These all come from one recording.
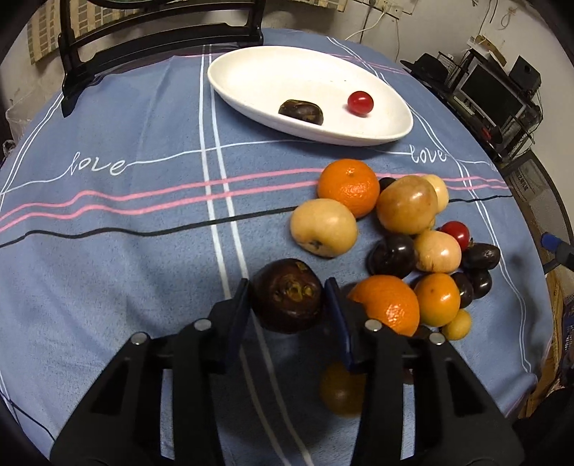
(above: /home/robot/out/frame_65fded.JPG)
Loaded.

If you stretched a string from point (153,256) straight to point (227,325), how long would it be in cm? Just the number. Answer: 7.7
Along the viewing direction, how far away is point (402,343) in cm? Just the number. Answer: 6.9
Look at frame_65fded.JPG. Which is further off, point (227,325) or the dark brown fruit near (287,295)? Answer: dark brown fruit near (287,295)
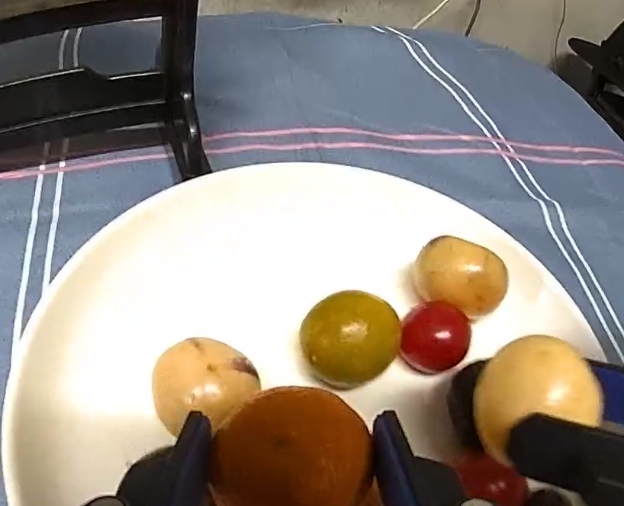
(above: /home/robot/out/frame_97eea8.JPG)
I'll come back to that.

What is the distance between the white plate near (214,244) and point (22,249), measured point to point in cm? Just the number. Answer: 10.7
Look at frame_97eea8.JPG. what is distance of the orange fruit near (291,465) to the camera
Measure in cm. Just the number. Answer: 10.1
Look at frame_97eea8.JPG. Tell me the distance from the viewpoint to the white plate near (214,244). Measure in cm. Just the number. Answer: 21.6
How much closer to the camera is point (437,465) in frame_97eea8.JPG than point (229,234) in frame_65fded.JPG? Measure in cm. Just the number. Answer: 4.8
